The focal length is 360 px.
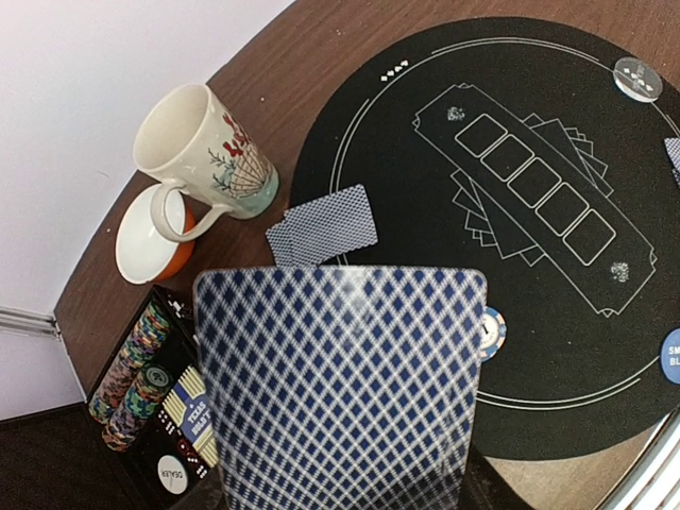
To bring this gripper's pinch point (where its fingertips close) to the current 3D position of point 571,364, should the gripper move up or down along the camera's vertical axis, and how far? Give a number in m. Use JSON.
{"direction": "down", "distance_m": 0.029}

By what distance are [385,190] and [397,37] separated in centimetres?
22.4

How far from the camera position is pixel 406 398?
6.7 cm

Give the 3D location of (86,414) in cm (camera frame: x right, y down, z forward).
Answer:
(-33.7, 19.1, 34.4)

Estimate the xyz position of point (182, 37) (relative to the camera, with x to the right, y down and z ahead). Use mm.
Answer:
(-244, -330, 407)

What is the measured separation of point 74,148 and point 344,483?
0.554 m

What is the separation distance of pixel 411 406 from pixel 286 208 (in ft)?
1.058

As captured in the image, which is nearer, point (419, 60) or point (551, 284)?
point (551, 284)

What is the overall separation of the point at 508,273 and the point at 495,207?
61mm

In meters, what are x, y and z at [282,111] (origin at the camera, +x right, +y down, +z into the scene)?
(-0.084, -0.190, 0.408)

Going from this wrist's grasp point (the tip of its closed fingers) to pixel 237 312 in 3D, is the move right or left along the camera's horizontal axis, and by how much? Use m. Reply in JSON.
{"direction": "left", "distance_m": 0.022}

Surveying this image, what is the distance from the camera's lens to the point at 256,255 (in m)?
0.365

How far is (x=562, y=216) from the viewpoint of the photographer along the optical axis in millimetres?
277

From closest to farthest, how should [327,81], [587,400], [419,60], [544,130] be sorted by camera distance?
[587,400]
[544,130]
[419,60]
[327,81]

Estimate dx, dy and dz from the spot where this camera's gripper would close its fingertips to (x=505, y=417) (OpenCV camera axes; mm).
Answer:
(124, 71, 160)

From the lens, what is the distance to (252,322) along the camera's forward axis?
0.211 ft

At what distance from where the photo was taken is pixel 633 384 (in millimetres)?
223

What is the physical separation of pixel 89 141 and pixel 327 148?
36.1cm

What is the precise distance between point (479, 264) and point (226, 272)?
26.4 centimetres

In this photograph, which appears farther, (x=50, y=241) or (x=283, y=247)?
(x=50, y=241)

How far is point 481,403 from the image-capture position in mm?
262

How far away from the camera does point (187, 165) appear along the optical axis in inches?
10.20

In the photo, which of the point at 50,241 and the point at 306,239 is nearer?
the point at 306,239

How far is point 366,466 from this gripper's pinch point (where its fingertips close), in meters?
0.028

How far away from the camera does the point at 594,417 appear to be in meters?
0.228

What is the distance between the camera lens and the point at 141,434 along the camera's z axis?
333 mm

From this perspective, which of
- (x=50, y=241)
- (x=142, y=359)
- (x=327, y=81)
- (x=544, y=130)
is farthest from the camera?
(x=50, y=241)
